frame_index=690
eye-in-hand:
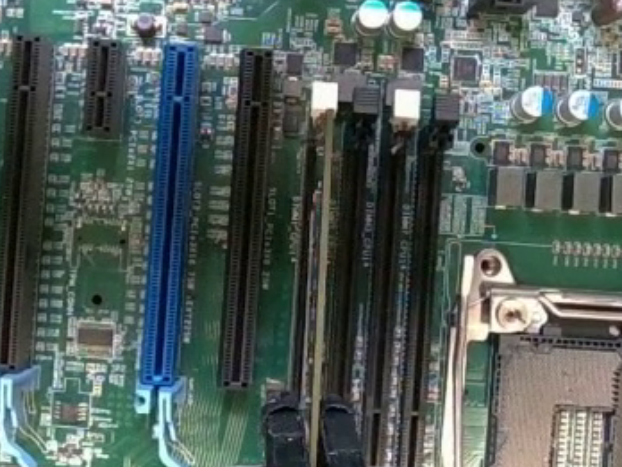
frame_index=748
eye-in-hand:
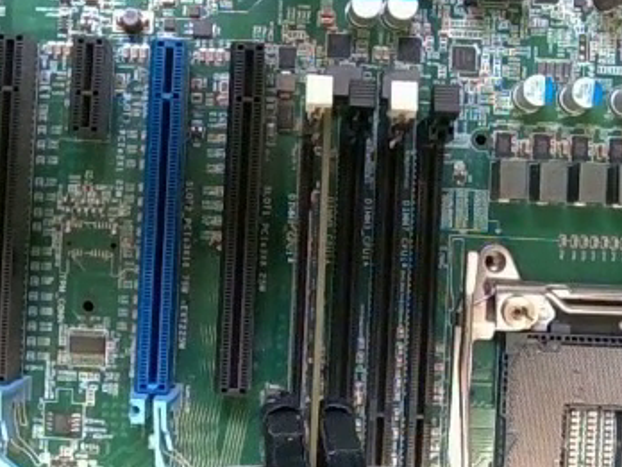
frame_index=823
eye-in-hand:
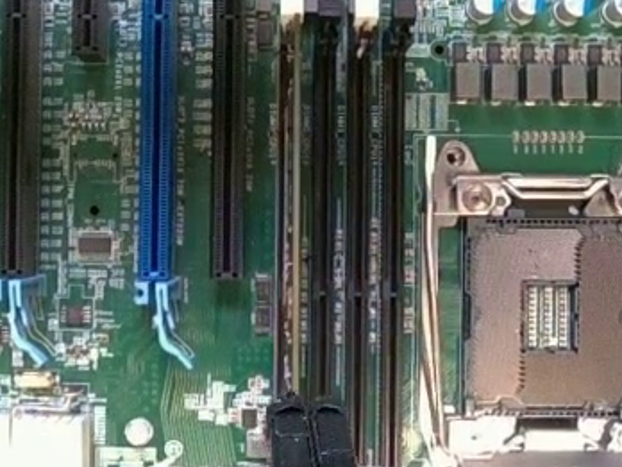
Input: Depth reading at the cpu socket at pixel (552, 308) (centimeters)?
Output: 21.5 centimeters
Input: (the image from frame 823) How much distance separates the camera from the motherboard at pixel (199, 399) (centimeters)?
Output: 20.7 centimeters
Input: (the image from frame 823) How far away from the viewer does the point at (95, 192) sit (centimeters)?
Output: 20.5 centimeters
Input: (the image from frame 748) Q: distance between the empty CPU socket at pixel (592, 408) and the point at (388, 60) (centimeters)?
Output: 10.6 centimeters
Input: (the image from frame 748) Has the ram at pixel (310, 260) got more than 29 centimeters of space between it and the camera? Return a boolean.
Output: false
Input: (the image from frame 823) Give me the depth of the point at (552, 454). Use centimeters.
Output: 21.0 centimeters
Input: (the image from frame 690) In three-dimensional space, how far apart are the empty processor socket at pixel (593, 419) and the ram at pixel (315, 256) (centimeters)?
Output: 8.8 centimeters
